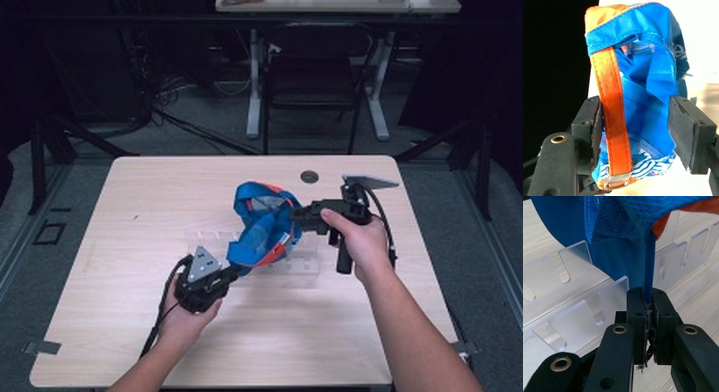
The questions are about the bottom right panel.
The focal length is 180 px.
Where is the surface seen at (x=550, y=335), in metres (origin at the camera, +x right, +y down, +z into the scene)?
(-0.058, 0.034, 0.148)

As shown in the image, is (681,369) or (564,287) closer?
(681,369)

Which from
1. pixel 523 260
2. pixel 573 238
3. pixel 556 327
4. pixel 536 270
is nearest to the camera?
pixel 556 327

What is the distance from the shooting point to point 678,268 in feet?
0.666

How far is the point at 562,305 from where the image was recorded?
20.8 centimetres

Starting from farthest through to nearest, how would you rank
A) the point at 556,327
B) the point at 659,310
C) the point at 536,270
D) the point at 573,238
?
the point at 573,238
the point at 536,270
the point at 556,327
the point at 659,310

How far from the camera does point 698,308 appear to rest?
8.02 inches

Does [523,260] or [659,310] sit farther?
[523,260]

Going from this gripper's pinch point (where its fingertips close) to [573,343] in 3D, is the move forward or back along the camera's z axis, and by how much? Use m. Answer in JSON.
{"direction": "forward", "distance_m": 0.041}

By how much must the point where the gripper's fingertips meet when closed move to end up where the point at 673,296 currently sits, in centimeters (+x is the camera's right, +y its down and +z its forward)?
(4.9, -0.4, 10.2)

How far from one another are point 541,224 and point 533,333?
0.285 metres

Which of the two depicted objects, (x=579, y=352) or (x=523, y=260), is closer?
(x=579, y=352)

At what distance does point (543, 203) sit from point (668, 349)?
0.562ft

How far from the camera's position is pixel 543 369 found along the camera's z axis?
56 millimetres

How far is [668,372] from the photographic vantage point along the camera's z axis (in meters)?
0.159

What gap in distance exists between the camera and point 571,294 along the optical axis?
21.1 centimetres

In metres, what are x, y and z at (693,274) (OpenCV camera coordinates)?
(0.101, -0.026, 0.239)

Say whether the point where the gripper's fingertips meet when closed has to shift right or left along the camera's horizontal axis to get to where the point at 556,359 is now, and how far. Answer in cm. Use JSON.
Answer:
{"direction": "left", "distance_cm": 3.7}

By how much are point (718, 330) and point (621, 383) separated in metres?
0.173

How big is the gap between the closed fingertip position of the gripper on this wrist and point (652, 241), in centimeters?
4.5

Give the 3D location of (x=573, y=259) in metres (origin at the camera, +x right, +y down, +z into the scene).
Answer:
(-0.048, -0.035, 0.182)

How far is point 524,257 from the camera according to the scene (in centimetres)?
27.1

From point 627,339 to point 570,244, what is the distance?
0.517 ft

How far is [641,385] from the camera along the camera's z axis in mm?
154

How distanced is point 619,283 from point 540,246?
20.6cm

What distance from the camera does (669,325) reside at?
0.078 metres

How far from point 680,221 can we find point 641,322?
31.4cm
